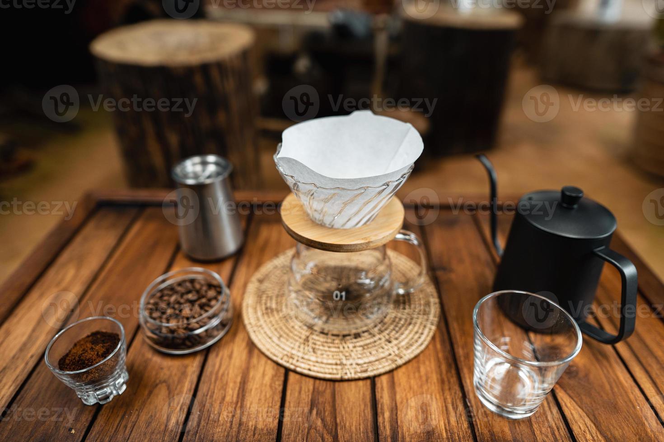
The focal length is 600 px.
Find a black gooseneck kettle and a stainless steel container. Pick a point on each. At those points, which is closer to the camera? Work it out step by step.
Black gooseneck kettle: at (563, 252), depth ≈ 51.1 cm
Stainless steel container: at (207, 208), depth ≈ 61.7 cm
Comparison: 51.1 < 61.7
Answer: black gooseneck kettle
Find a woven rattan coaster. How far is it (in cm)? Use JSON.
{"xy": [338, 348], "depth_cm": 54.3}
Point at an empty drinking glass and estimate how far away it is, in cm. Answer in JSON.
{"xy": [521, 350], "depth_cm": 53.8}
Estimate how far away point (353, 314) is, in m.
0.570
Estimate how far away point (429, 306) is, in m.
0.591
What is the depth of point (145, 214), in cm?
73.7
